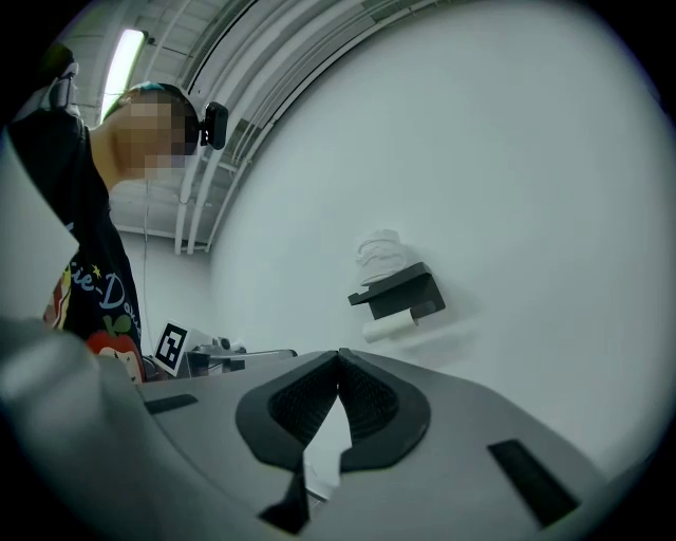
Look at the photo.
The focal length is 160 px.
Prompt: From this vantage point, how far off is the point at (399, 293), in cm?
Response: 36.1 cm

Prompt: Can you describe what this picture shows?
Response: A fisheye view past a dark gripper shows a person in a black printed shirt with a device strapped to their head, beside a pale wall with a black wall-mounted holder carrying a white roll and a white stack on top.

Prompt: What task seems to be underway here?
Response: The gripper seems to be in use near a wall-mounted roll holder, but the exact task isn't clear.

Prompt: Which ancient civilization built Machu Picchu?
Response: Machu Picchu was built by the Inca, in the 15th century, so it isn't truly ancient.

Prompt: Identify the one closer to the camera: point (335, 295) or point (457, 333).
Response: Point (457, 333)

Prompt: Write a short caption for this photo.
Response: A gripper's-eye view of a white wall and a person wearing a head-mounted device.

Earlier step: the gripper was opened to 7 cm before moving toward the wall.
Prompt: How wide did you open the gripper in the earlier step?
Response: 7 cm

Prompt: How far does point (457, 333) sit from the point at (399, 293), in cm?
Response: 15.6 cm

